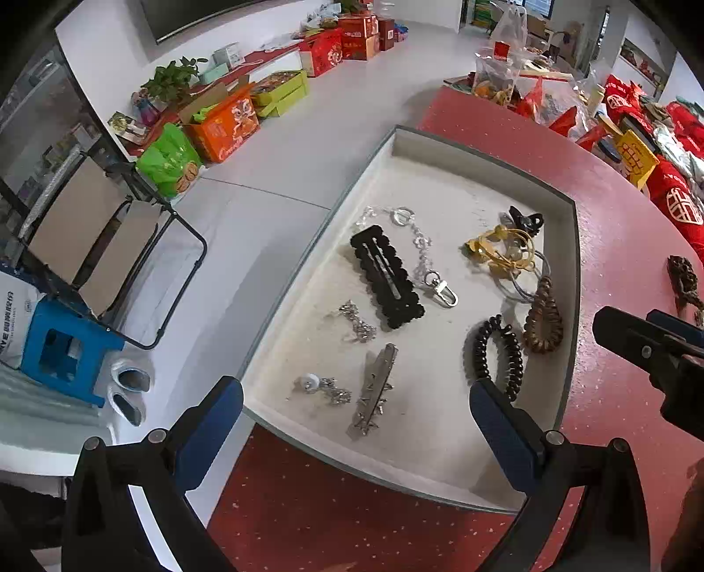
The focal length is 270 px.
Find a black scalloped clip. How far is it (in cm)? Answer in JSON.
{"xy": [379, 263], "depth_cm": 20.3}
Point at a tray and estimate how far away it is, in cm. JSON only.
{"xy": [429, 449], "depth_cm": 16.0}
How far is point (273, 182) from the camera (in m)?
1.01
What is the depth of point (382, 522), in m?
0.14
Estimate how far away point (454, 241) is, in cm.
21.7
